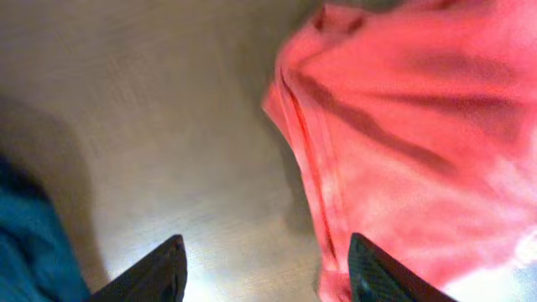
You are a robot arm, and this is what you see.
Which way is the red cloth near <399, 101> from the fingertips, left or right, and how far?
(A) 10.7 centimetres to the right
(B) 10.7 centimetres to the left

A

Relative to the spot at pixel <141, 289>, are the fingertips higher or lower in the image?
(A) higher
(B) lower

A

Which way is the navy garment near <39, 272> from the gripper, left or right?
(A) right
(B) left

B

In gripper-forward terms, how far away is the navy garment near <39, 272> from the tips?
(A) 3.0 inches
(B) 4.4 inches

A

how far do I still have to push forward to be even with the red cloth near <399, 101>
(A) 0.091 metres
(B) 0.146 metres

B

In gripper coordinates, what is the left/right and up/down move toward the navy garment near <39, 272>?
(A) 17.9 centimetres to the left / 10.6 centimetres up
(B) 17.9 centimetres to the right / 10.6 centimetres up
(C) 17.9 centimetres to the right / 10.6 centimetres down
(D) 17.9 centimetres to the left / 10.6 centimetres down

D

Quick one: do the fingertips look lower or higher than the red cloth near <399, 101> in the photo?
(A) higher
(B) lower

B

